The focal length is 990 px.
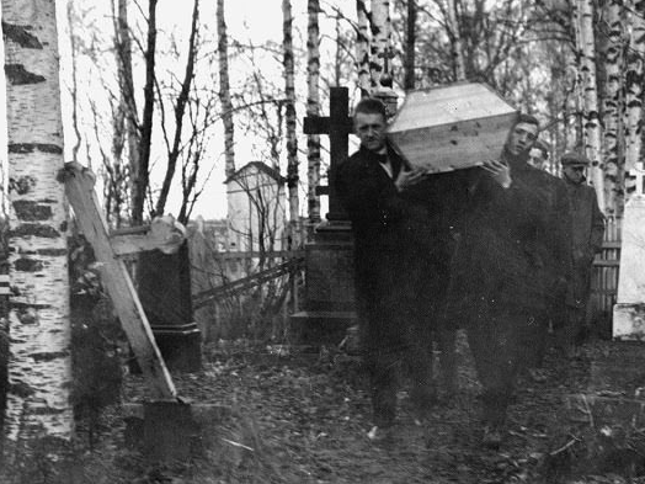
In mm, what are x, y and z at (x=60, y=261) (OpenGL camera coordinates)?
(-1233, -93, -4719)

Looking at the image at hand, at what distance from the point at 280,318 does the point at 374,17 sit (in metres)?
3.38

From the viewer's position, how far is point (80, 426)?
5316 millimetres

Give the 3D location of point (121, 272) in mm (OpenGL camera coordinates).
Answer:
(-945, -144, -4692)

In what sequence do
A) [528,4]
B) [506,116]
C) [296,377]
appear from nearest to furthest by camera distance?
[506,116]
[296,377]
[528,4]

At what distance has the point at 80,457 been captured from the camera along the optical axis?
4675mm

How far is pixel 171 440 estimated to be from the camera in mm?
4836

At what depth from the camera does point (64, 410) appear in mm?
4736

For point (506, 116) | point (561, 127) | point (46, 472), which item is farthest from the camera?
point (561, 127)

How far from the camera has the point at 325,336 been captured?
876 cm

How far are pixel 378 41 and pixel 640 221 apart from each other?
4.73 metres

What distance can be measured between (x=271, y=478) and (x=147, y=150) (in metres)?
4.69

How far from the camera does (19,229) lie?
4.66 m

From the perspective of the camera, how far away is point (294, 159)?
16657mm

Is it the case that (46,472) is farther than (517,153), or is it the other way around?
(517,153)

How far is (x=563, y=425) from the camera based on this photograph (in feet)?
18.1

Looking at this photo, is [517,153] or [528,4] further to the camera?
[528,4]

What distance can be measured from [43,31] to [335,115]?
473cm

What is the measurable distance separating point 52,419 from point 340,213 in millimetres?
4660

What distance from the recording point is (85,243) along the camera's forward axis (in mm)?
6238

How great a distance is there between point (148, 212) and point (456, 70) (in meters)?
8.73

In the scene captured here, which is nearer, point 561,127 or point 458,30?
point 458,30

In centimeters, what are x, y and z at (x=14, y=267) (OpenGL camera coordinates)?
(-144, -12, -467)
